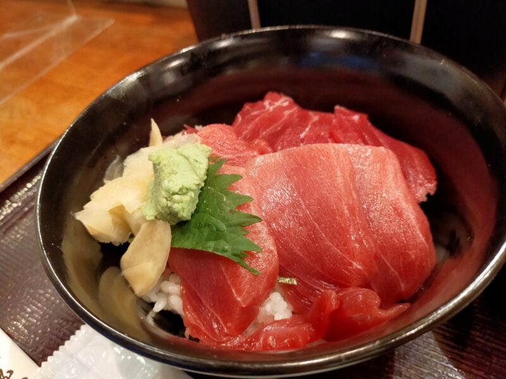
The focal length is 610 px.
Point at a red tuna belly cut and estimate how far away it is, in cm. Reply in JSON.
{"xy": [342, 221], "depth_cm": 20.5}
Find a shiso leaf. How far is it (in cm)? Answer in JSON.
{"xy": [219, 220], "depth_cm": 20.1}
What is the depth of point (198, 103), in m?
0.26
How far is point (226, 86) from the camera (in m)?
0.26
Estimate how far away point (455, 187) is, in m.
0.22
